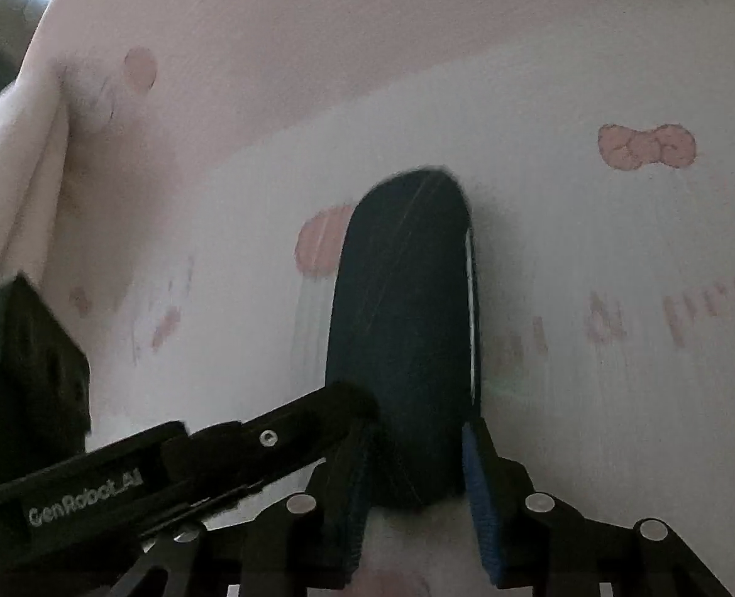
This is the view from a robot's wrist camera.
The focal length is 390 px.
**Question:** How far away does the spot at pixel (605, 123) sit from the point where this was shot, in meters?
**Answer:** About 0.170 meters from the camera.

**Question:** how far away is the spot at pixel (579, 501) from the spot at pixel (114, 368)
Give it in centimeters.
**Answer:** approx 47.0 centimeters

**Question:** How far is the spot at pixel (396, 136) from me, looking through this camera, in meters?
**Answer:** Roughly 0.260 meters from the viewpoint.

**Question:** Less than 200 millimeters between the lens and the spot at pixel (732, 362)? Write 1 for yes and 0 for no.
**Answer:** 1

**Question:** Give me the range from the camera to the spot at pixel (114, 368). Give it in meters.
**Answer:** 0.385 meters, roughly.

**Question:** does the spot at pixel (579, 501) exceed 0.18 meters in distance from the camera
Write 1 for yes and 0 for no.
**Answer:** 0

